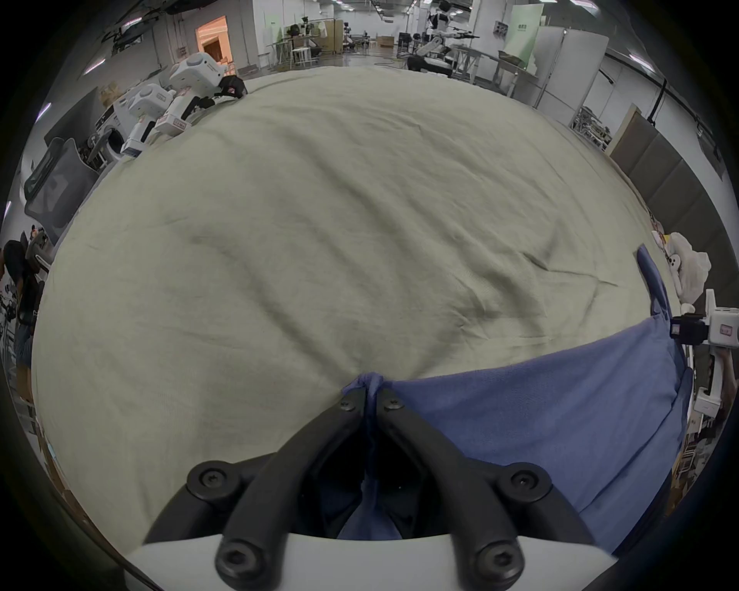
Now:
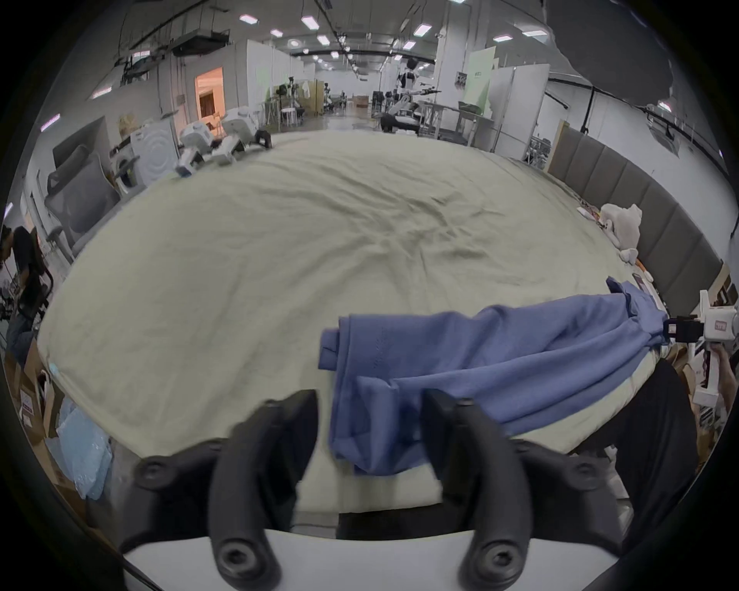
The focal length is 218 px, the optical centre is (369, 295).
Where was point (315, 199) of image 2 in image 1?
[232, 252]
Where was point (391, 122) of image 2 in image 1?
[420, 63]
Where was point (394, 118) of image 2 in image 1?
[423, 59]
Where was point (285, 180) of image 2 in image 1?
[211, 174]
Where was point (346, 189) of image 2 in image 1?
[317, 203]
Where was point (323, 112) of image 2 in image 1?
[343, 51]
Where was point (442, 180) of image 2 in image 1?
[525, 174]
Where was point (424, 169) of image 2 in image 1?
[489, 141]
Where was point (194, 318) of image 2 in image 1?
out of view
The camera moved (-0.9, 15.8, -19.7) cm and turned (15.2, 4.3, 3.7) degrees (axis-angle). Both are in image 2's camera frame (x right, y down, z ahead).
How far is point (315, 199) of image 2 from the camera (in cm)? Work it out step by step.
Same point in image 1: (232, 252)
Lens distortion: too large to triangulate
Depth by eye ≈ 30.8 cm
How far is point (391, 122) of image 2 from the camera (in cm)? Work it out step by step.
Same point in image 1: (420, 63)
Lens distortion: too large to triangulate
Depth by eye ≈ 297.2 cm
